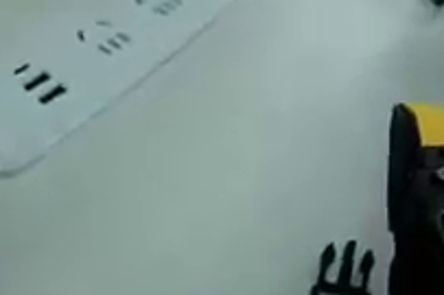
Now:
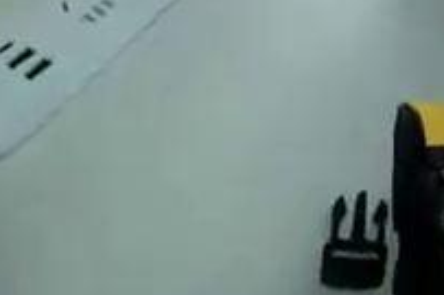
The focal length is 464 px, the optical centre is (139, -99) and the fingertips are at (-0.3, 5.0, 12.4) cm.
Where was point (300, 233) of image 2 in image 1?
[291, 273]
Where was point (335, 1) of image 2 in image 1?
[342, 56]
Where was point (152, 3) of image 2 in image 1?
[167, 41]
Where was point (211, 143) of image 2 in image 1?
[213, 181]
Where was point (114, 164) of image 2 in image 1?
[120, 193]
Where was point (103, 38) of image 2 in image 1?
[117, 70]
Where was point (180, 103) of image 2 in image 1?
[187, 141]
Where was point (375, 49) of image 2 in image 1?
[375, 105]
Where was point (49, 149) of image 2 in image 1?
[57, 172]
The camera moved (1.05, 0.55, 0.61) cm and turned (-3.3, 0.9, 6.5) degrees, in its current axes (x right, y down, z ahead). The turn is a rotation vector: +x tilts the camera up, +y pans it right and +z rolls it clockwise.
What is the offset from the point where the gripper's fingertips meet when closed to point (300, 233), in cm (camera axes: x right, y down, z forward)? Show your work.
In image 1: (291, 273)
Lens distortion: too large to triangulate
Depth ≈ 10.7 cm
Right of the camera ≈ 4.9 cm
Down from the camera ≈ 10.0 cm
Offset = (right, down, depth) - fingertips = (4.9, 10.0, 10.7) - (-0.3, 5.0, 12.4) = (5.2, 5.0, -1.7) cm
Between the fingers? no
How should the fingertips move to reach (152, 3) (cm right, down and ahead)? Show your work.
In image 1: (167, 41)
Lens distortion: too large to triangulate
Depth ≈ 21.5 cm
Right of the camera = (x - centre x) · depth / focal length = (152 - 139) · 21.5 / 464 = 0.6 cm
Down from the camera = (y - centre y) · depth / focal length = (3 - (-99)) · 21.5 / 464 = 4.7 cm
Offset = (right, down, depth) - fingertips = (0.6, 4.7, 21.5) - (-0.3, 5.0, 12.4) = (0.9, -0.3, 9.1) cm
Between the fingers? no
